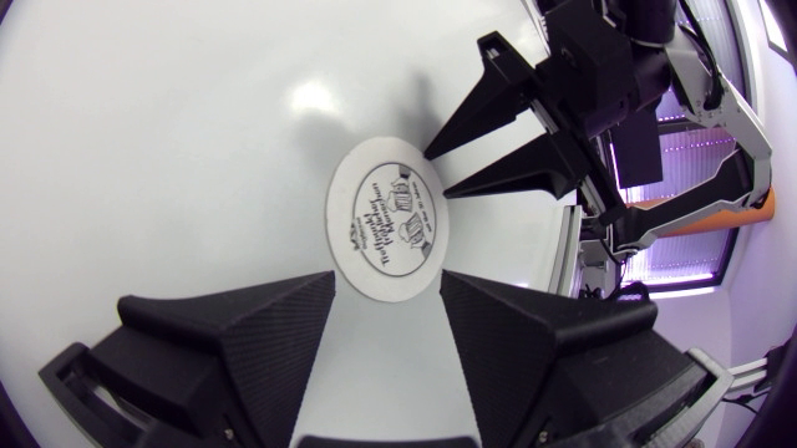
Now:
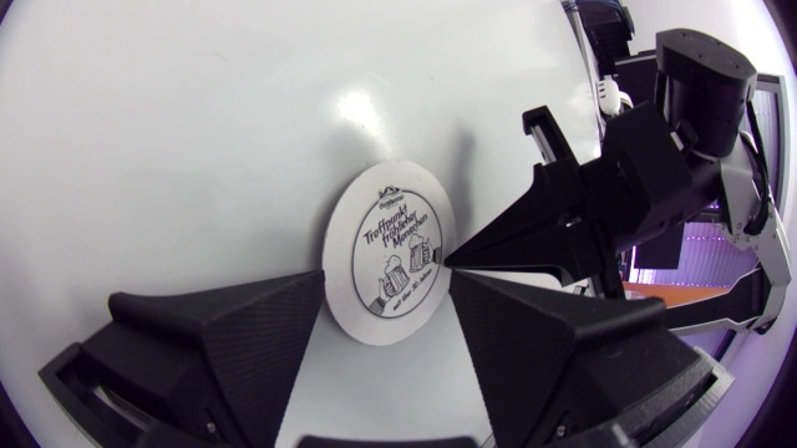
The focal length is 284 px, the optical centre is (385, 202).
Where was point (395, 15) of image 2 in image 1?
out of view
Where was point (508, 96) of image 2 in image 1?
[458, 44]
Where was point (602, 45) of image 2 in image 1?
out of view
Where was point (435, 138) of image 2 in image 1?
[403, 87]
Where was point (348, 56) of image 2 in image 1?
[314, 33]
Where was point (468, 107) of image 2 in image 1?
[425, 58]
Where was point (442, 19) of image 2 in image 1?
out of view
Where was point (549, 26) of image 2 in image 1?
out of view
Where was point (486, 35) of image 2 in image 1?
out of view
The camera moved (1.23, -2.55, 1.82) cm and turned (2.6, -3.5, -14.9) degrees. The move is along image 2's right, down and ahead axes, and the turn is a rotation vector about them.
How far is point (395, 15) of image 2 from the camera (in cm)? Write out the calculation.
Match in image 1: out of view, so can't triangulate
Estimated depth ≈ 15.3 cm
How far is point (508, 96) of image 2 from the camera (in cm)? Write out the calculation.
Match in image 1: (458, 44)
Lens distortion: too large to triangulate
Estimated depth ≈ 24.4 cm
